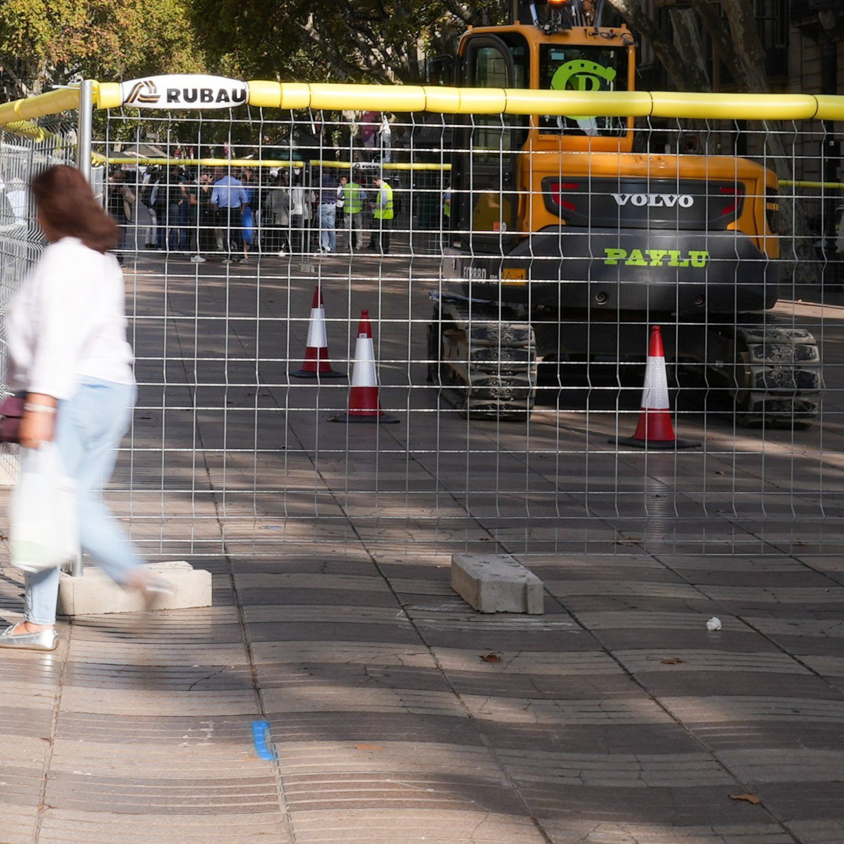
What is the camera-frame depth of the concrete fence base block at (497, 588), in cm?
699.6
